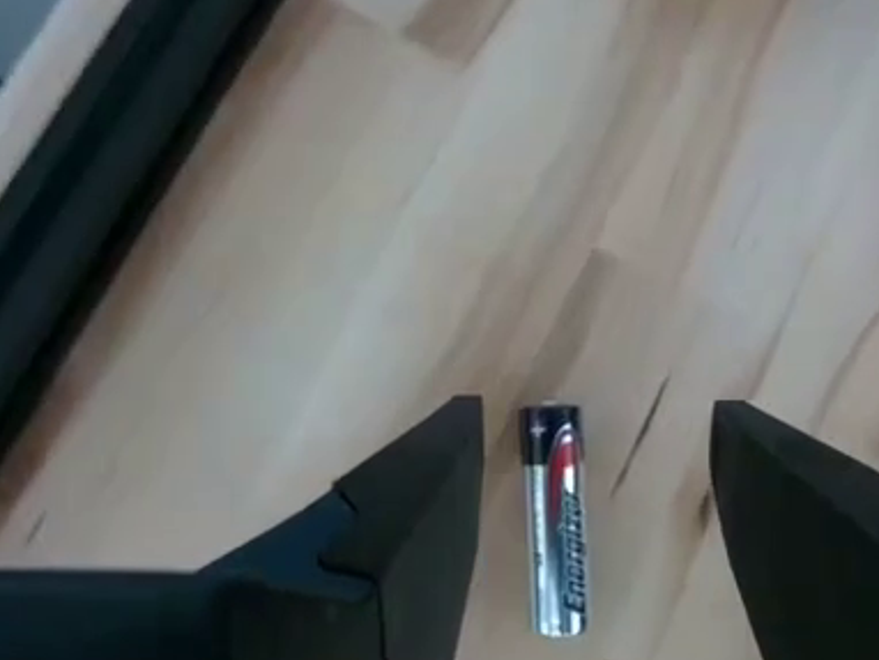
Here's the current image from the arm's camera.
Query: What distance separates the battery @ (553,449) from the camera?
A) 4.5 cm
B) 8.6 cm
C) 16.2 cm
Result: C
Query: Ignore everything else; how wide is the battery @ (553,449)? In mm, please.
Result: 12 mm
